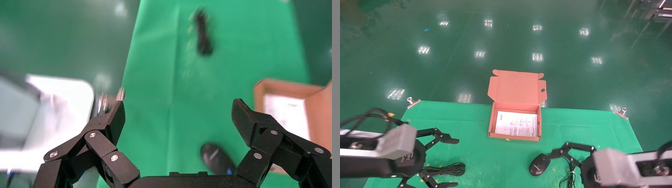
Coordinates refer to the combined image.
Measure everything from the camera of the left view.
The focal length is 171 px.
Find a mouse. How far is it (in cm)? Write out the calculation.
Pixel: (217, 158)
Edge pixels: (208, 168), (226, 153)
Span in pixels = sqrt((226 - 208)^2 + (168 - 153)^2) = 23 px
Physical span ≈ 5.8 cm
Depth = focal length * physical span / span in pixels = 171 * 5.8 / 23 = 43.1 cm
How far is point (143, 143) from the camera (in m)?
0.437
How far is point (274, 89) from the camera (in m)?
0.507
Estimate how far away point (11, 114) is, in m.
0.369
